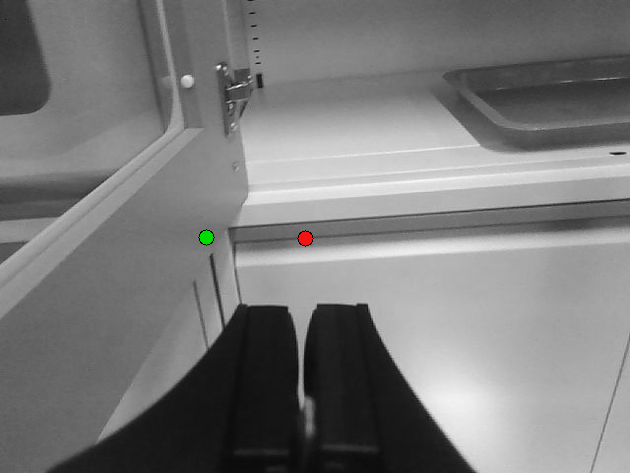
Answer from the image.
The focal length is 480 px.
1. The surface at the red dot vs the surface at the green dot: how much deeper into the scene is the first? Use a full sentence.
The depth of the surface at the red dot exceeds that of the surface at the green dot by 14.2 cm.
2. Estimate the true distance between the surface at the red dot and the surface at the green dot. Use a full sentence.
The direct distance between the surface at the red dot and the surface at the green dot works out to 16.0 cm.
